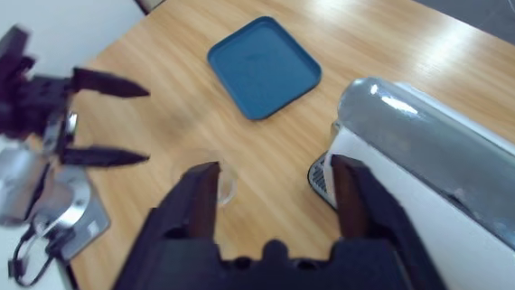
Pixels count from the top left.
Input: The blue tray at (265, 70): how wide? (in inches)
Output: My estimate is 6.7 in.
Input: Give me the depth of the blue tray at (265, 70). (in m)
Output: About 0.535 m.
